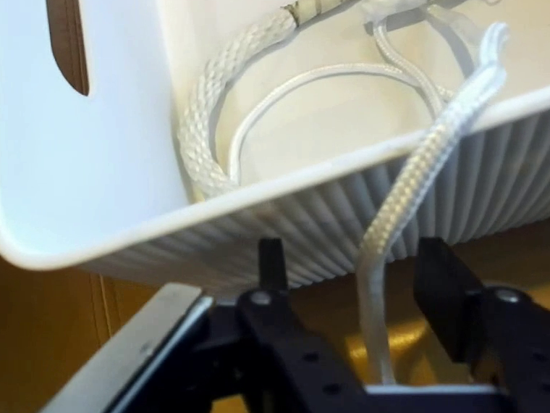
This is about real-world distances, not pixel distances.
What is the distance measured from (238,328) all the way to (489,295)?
6.0 centimetres

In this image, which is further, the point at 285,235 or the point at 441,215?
the point at 441,215

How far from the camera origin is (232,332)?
0.393 ft

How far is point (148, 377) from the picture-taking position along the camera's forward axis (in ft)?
0.314

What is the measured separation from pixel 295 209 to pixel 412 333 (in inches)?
5.66

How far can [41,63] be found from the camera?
0.209 m

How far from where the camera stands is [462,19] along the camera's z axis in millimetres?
303

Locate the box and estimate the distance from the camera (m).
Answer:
(306, 178), 0.128 m

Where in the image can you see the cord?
(406, 193)

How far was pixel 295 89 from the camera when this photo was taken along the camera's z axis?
321 mm

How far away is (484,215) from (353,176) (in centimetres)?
9.9

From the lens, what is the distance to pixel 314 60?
0.324m

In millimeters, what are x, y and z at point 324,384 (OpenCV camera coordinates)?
(8, 30, 88)

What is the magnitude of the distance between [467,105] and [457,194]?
0.166 feet

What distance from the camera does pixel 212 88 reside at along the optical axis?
33.6 cm

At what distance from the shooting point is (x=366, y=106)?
0.304m

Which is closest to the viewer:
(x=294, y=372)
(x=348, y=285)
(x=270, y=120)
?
(x=294, y=372)

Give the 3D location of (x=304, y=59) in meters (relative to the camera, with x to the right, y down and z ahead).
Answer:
(0.018, -0.090, 0.326)

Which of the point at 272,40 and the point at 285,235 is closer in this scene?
the point at 285,235
